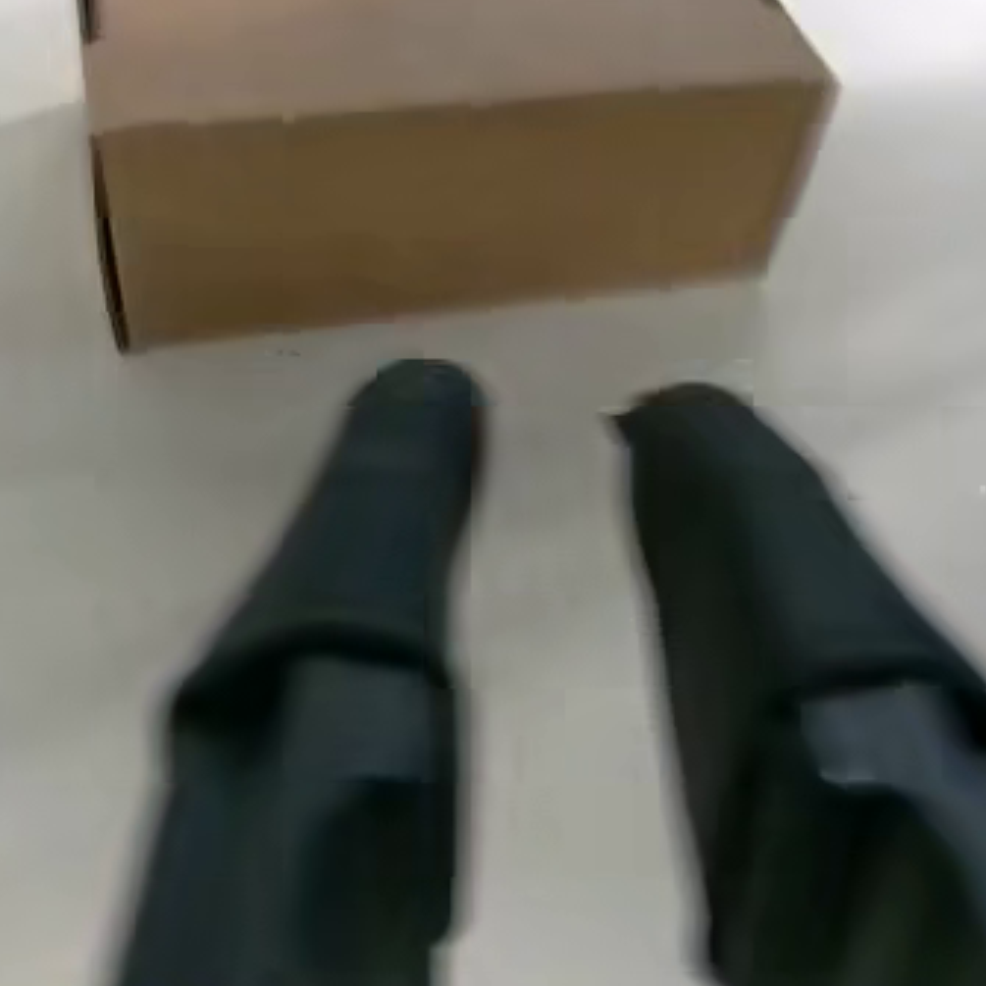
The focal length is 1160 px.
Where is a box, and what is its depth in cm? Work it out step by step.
Position in the image: (395, 80)
Opposite edges: (89, 107), (808, 46)
Apparent size = sqrt((808 - 89)^2 + (107 - 46)^2) = 722 px
Real size: about 14.2 cm
Distance = focal length * real size / apparent size = 1160 * 14.2 / 722 = 22.8 cm
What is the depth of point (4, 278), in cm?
25.4
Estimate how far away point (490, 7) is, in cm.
23.4
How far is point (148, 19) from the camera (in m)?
0.221
